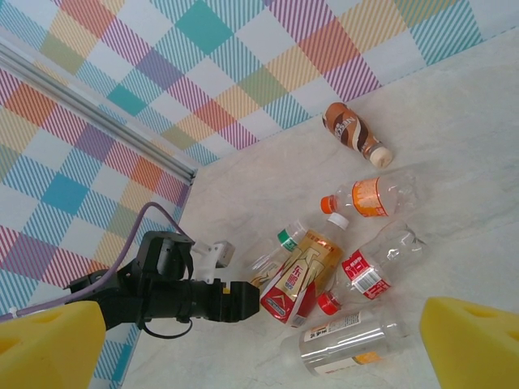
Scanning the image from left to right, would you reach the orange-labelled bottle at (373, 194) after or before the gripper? after
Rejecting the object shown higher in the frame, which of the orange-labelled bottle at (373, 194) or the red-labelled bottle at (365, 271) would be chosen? the red-labelled bottle
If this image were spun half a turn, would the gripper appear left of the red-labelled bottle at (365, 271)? no
